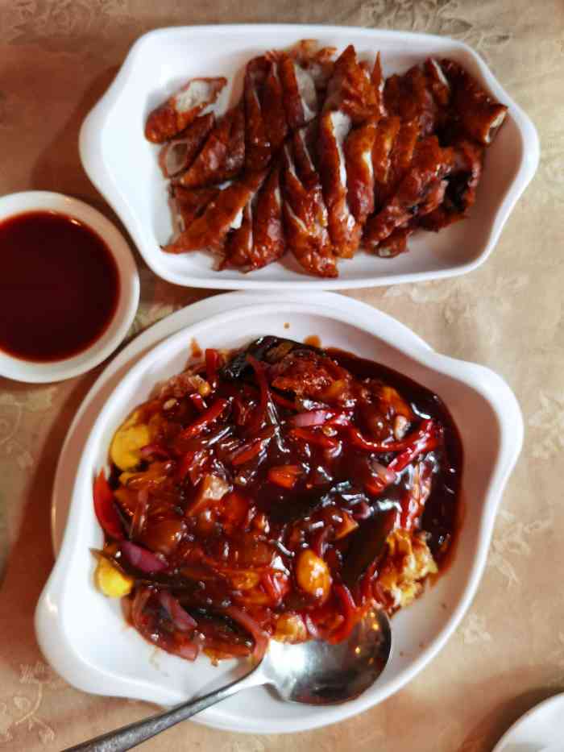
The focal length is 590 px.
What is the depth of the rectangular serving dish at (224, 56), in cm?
32.8
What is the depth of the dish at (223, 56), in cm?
32.8
